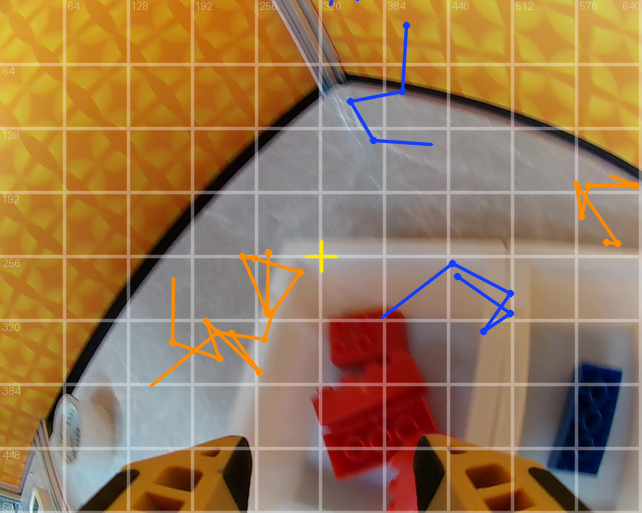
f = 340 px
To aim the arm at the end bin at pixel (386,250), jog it 1.2 inches right and 0.7 inches up.
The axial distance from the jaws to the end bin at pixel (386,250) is 3.9 inches.
